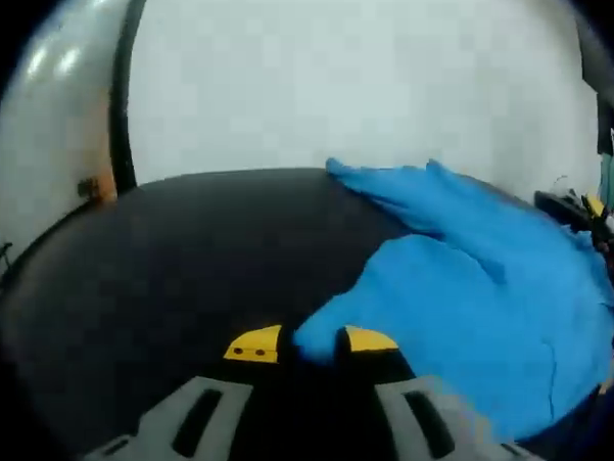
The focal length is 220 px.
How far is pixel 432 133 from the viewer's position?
1.861ft

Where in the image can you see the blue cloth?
[494, 292]

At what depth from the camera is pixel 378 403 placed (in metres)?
0.045

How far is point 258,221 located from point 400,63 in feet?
2.061

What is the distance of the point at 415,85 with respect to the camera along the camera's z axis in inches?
19.39

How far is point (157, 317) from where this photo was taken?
0.115 m

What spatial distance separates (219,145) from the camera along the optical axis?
1.759 feet

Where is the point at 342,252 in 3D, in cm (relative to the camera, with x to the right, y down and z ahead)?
(3.2, 2.0, 19.2)

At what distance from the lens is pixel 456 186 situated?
0.390 meters

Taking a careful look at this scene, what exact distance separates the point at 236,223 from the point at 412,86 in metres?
0.639

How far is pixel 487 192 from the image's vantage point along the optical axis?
411mm

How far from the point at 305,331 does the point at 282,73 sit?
59.4 cm

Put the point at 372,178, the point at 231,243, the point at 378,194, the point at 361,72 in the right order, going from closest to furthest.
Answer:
the point at 231,243 → the point at 378,194 → the point at 372,178 → the point at 361,72

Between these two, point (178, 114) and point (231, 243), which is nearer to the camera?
point (231, 243)

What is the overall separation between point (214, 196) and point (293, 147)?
0.301 meters

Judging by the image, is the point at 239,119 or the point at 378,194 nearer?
the point at 378,194

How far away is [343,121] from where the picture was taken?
0.539m

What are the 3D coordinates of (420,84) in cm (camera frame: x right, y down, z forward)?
(34.8, -45.8, 49.0)
